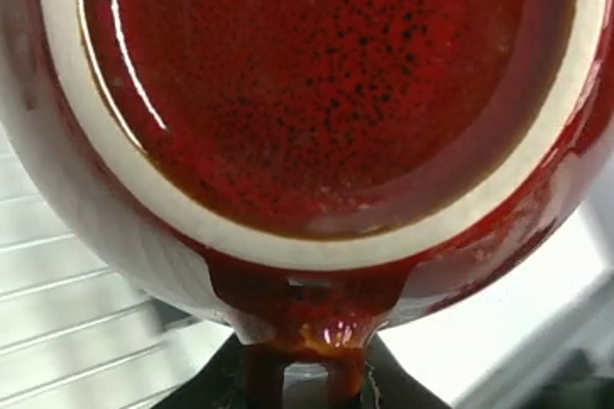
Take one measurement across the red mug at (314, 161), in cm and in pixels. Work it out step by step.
Actual span: about 9.8 cm
Edges: (22, 161), (603, 161)
Span in pixels = 603 - 22 = 581 px
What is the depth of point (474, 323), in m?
0.589
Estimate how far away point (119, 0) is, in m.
0.096
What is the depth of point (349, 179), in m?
0.100
